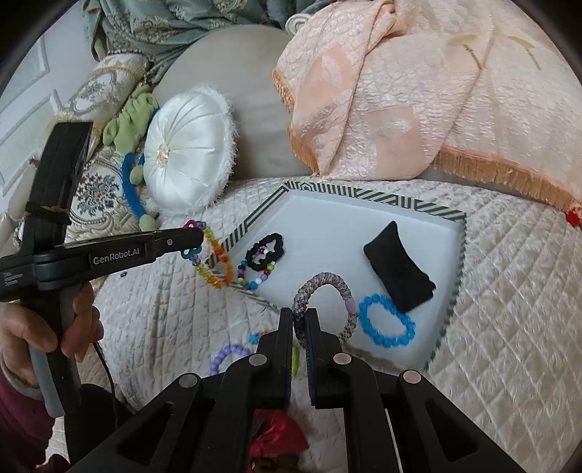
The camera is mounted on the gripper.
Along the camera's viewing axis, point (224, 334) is 11.0 in out.
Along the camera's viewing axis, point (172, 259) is 17.5 in out.
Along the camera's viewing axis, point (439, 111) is 9.8 in out.
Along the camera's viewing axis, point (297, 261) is 12.8 in out.
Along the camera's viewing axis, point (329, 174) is 18.5 in out.
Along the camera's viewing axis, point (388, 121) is 12.8 in out.
